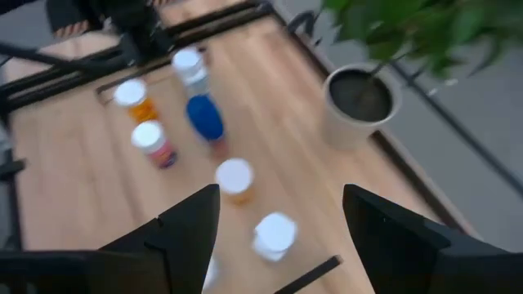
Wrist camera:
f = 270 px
1. I'm trying to figure out if the round white cap located at (x=276, y=229) or the white bottle located at (x=188, y=64) is closer to the camera. Which?
The round white cap
